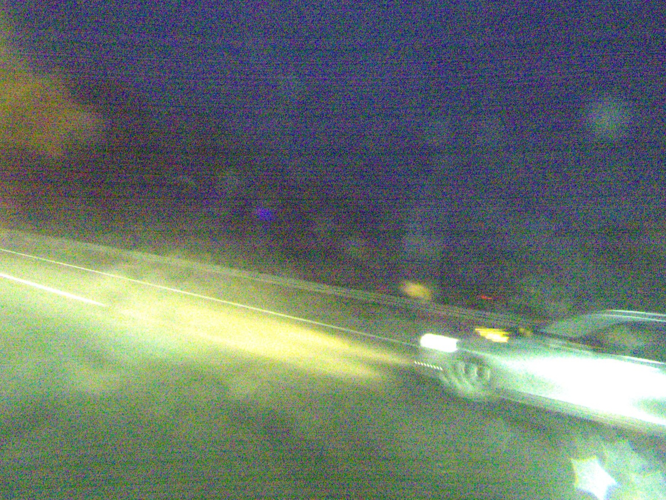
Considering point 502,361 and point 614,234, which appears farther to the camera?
point 502,361

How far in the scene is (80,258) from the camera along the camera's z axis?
22205mm

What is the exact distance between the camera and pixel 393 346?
8.68 metres

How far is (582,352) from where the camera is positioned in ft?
15.4

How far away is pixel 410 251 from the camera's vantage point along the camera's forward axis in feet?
48.1

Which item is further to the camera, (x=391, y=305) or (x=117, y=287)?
(x=391, y=305)

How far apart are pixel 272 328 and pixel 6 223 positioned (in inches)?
1886

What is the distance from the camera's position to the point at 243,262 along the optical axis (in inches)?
910

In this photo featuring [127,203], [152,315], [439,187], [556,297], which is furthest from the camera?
[127,203]

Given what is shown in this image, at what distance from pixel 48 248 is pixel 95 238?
7274 mm

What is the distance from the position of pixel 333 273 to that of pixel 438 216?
296 inches

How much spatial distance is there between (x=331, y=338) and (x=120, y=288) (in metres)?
7.19

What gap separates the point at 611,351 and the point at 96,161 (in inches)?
2047

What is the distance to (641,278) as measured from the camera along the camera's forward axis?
4004cm

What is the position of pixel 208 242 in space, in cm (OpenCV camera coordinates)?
(-899, -52, 2935)

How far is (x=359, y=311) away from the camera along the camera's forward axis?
13.9 m

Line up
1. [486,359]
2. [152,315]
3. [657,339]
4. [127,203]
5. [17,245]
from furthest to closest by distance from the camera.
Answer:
[127,203]
[17,245]
[152,315]
[486,359]
[657,339]

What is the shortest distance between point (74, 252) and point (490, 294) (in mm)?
22211

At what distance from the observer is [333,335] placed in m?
9.30

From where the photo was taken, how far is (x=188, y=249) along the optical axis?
86.6ft

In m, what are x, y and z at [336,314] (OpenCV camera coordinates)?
(0.11, 2.09, 13.82)

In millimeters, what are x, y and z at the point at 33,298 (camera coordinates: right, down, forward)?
(-6342, 978, 8475)

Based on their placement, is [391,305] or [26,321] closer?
[26,321]
